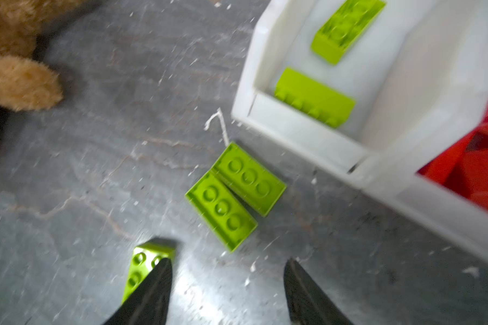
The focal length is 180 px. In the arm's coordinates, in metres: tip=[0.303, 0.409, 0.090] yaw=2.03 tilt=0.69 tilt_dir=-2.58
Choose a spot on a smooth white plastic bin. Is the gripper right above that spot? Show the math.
Smooth white plastic bin: pixel (418, 71)
Spot straight below the gripper: (235, 242)
Offset right in the image ≈ 0.132 m
Offset up in the image ≈ 0.113 m
Image right, in the arm's axes = (cos(yaw), sin(yaw)) = (cos(2.03), sin(2.03)) = (-0.443, 0.896)
Image up, in the arm's axes = (-sin(yaw), cos(yaw)) = (-0.896, -0.443)
Move = offset right × image right + offset up × image up = 0.132 × (-0.443, 0.896) + 0.113 × (-0.896, -0.443) = (-0.160, 0.068) m
Target = tip + move = (0.303, 0.409) + (-0.160, 0.068) = (0.143, 0.477) m
Length of the move = √((-0.160)² + 0.068²) = 0.174 m
Lined up (within 0.02 m)? 0.174 ≥ 0.02, so no
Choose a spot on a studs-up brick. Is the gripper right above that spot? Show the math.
Studs-up brick: pixel (349, 22)
Spot straight below the gripper: (235, 242)
Offset right in the image ≈ 0.112 m
Offset up in the image ≈ 0.188 m
Image right, in the arm's axes = (cos(yaw), sin(yaw)) = (cos(2.03), sin(2.03)) = (-0.443, 0.896)
Image up, in the arm's axes = (-sin(yaw), cos(yaw)) = (-0.896, -0.443)
Move = offset right × image right + offset up × image up = 0.112 × (-0.443, 0.896) + 0.188 × (-0.896, -0.443) = (-0.218, 0.017) m
Target = tip + move = (0.303, 0.409) + (-0.218, 0.017) = (0.085, 0.426) m
Length of the move = √((-0.218)² + 0.017²) = 0.219 m
Lined up (within 0.02 m)? 0.219 ≥ 0.02, so no
